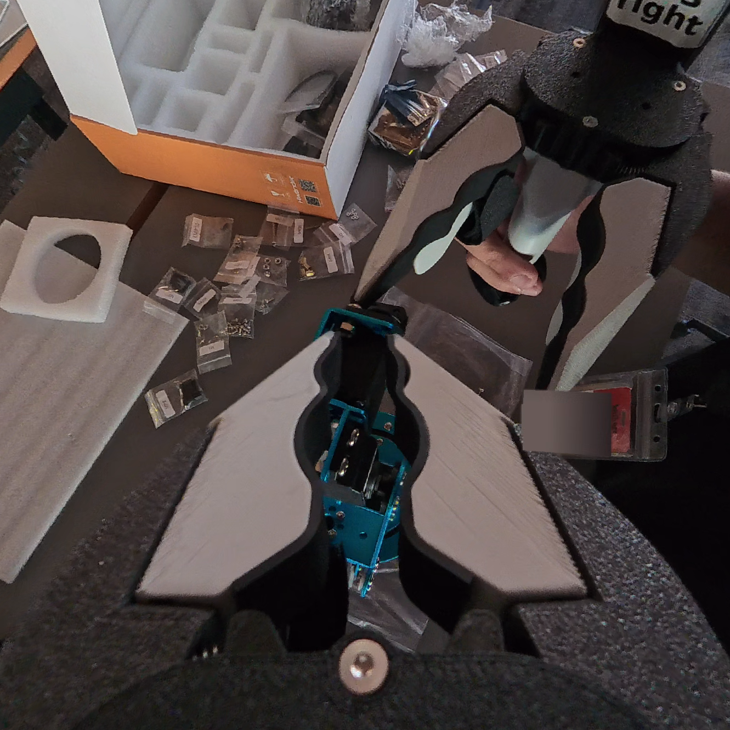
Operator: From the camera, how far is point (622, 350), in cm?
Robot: 44.0 cm
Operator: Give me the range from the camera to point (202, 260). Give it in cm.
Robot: 51.2 cm
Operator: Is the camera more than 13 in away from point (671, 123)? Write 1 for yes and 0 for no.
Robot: 0
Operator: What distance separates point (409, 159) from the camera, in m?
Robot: 0.521 m
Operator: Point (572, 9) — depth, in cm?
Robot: 192.5 cm
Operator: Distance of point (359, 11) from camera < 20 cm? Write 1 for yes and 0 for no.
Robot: 0
